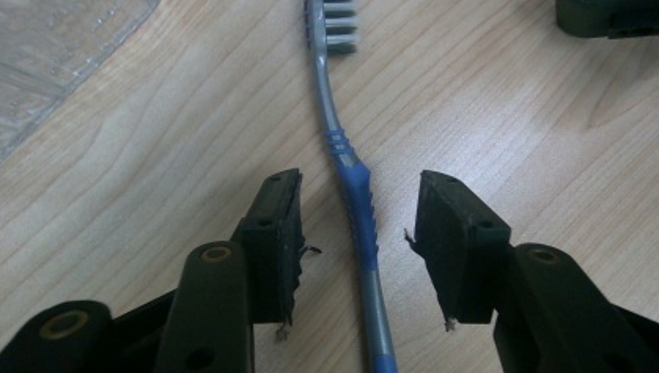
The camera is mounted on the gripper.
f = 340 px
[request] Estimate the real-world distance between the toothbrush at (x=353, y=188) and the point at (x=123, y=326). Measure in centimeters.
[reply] I'd say 8 centimeters.
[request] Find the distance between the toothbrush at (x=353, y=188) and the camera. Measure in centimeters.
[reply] That's 12 centimeters.
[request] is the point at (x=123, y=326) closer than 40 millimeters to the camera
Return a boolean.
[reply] False
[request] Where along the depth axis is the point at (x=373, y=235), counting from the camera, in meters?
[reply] That's 0.12 meters.
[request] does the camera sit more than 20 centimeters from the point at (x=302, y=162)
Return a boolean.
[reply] False
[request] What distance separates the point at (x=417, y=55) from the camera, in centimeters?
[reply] That's 13 centimeters.
